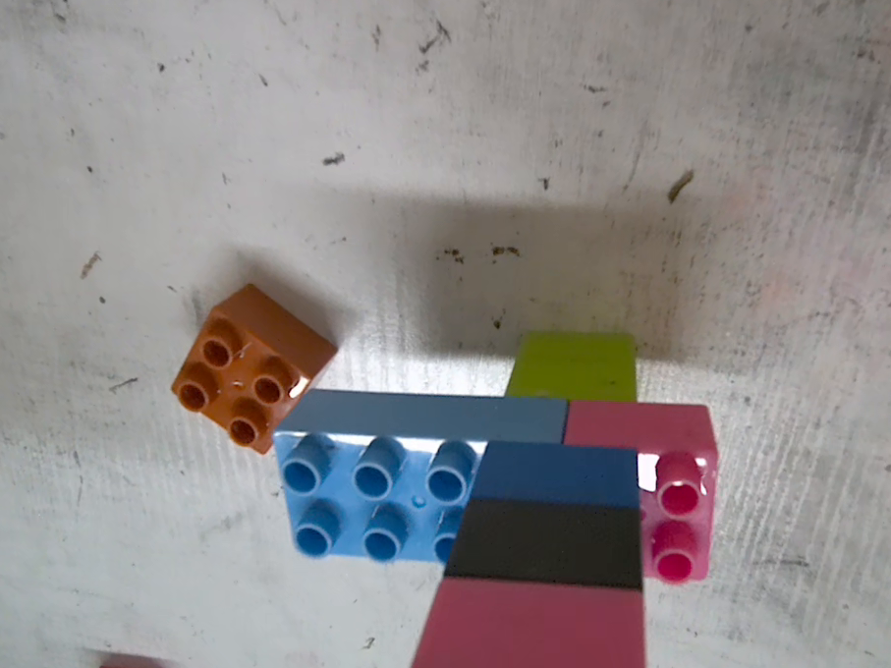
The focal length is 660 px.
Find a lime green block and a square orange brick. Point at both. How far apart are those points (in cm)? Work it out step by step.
Lime green block: pixel (575, 365), depth ≈ 17.4 cm
Square orange brick: pixel (250, 371), depth ≈ 18.2 cm
Offset across the image ≈ 8.9 cm
Depth offset = 18.2 − 17.4 = 0.8 cm
Straight-line distance = √(offset across the image² + depth offset²) = √(8.9² + 0.8²) = 8.9 cm
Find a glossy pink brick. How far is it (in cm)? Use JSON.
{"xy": [525, 636], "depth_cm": 9.2}
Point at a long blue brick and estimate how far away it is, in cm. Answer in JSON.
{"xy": [376, 493], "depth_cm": 14.4}
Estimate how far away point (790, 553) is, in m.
0.209
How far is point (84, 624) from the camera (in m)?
0.249
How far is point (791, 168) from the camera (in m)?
0.166
